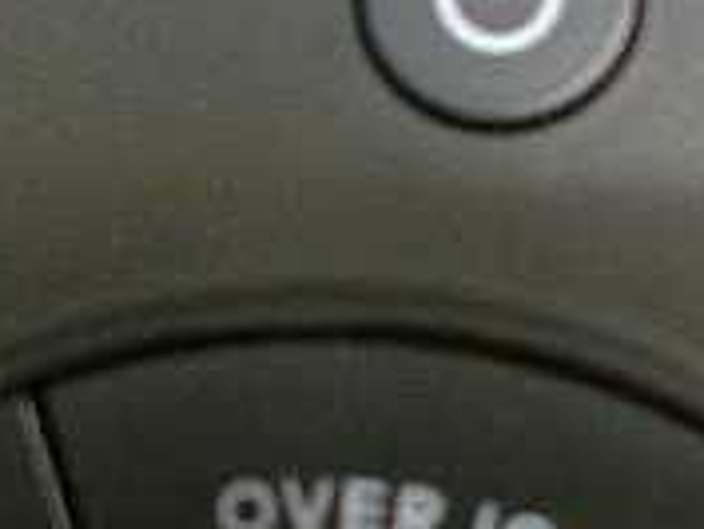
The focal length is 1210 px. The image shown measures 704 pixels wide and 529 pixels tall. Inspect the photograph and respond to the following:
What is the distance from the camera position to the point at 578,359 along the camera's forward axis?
0.049 metres

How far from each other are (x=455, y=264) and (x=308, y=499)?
0.44 inches

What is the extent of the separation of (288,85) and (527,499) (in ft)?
0.067

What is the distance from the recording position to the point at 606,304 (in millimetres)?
50

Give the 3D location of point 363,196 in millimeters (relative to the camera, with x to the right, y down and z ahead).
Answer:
(1, -3, 52)

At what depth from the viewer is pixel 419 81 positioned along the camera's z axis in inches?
2.06

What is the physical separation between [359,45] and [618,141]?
0.47 inches

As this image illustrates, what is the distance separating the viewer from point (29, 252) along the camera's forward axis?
53 mm

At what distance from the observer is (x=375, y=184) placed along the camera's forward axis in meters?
0.052

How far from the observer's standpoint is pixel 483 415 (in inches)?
1.91

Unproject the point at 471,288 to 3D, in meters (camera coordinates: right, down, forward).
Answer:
(0.005, 0.001, 0.050)

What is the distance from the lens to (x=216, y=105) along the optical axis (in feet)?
0.175

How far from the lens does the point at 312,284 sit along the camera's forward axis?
5.1cm

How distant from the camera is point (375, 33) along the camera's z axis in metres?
0.053

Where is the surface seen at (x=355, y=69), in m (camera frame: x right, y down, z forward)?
(0.000, -0.008, 0.053)

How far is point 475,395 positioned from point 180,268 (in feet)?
0.045
